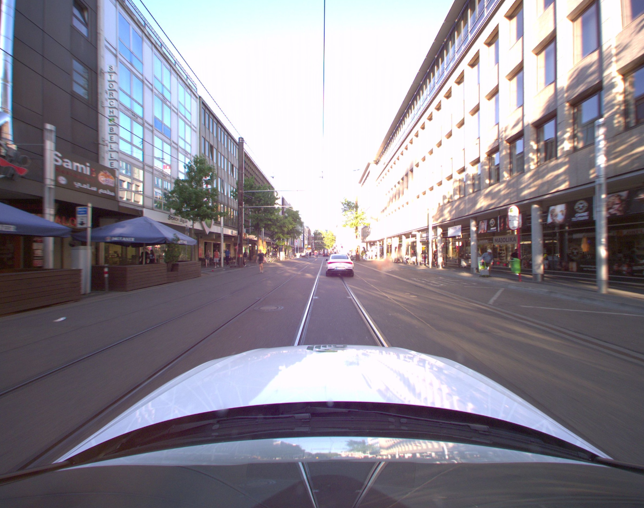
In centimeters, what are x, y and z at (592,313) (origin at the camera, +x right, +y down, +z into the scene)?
(684, 147, 622)

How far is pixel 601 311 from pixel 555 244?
1064 cm

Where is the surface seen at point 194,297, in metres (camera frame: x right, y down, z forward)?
(-4.42, 1.50, 8.65)

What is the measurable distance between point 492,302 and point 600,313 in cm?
229

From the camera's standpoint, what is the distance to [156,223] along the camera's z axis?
13.7 meters

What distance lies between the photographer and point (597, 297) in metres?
7.25

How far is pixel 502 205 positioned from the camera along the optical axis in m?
13.7

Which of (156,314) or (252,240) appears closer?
(156,314)

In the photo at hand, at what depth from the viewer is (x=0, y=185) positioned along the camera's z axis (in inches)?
319

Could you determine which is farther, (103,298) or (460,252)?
(460,252)

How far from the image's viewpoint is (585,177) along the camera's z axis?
925cm

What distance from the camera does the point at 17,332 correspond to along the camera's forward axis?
191 inches

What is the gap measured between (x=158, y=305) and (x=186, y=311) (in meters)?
1.36

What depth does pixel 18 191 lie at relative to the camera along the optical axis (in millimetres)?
8541

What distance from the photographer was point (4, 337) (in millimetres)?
4573

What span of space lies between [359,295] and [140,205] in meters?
17.3

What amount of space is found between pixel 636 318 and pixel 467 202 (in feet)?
41.9

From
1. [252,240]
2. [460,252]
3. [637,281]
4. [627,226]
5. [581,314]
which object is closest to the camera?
[581,314]

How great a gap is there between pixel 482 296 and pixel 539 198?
643 centimetres

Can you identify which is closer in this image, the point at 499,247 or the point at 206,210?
the point at 206,210

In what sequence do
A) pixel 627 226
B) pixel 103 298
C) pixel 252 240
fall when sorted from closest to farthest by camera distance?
pixel 103 298
pixel 627 226
pixel 252 240

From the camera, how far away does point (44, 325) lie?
17.3 ft

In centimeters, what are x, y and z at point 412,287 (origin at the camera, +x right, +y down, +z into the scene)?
(413, 151, 1127)
